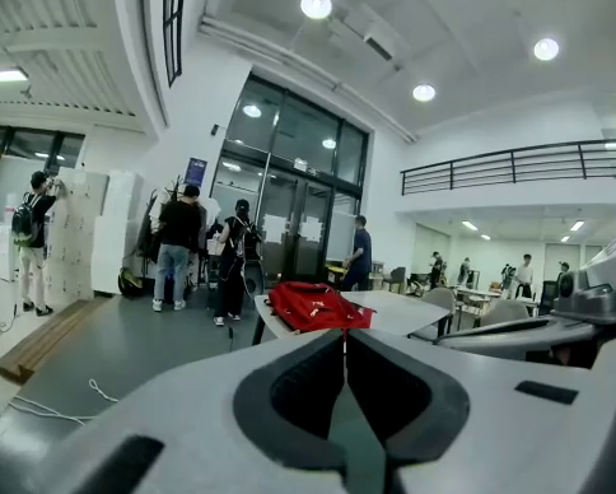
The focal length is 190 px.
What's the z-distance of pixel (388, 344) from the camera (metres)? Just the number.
0.083
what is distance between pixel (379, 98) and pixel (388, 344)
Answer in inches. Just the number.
214.6
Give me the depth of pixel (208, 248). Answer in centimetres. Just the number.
241.8
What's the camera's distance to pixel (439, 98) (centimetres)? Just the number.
304.9
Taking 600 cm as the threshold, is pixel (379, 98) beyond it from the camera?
no
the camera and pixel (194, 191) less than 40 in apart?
no
